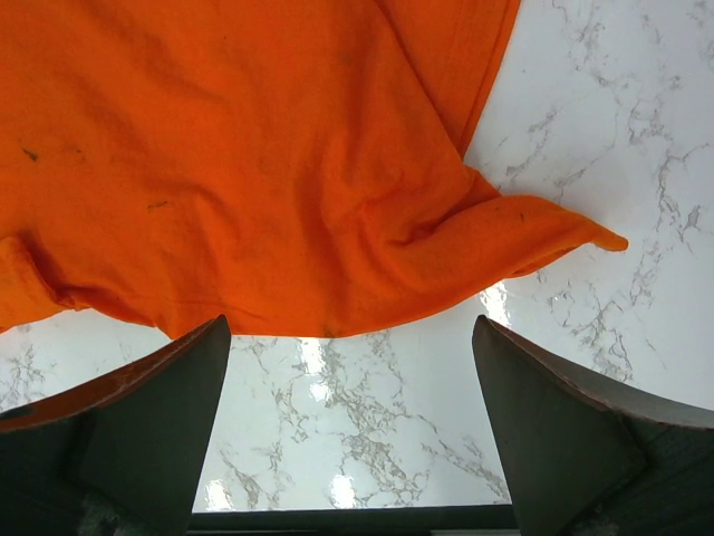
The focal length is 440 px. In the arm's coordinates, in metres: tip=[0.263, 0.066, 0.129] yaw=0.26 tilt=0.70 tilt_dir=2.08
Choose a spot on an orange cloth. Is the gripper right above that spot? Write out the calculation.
Orange cloth: at (241, 159)
Spot straight below the gripper: (387, 271)
Gap right in the picture: about -0.090 m
Gap up in the picture: about 0.064 m
Picture right, in the arm's axes = (cos(yaw), sin(yaw)) = (cos(0.26), sin(0.26)) = (0.966, 0.257)
Picture up, in the arm's axes = (-sin(yaw), cos(yaw)) = (-0.257, 0.966)
Move = gap right * picture right + gap up * picture up = -0.090 * (0.966, 0.257) + 0.064 * (-0.257, 0.966) = (-0.103, 0.039) m
Target = tip + move = (0.263, 0.066) + (-0.103, 0.039) = (0.160, 0.105) m
Distance to move = sqrt((-0.103)^2 + 0.039^2) = 0.110 m
Lined up (within 0.02 m)? 0.110 >= 0.02, so no
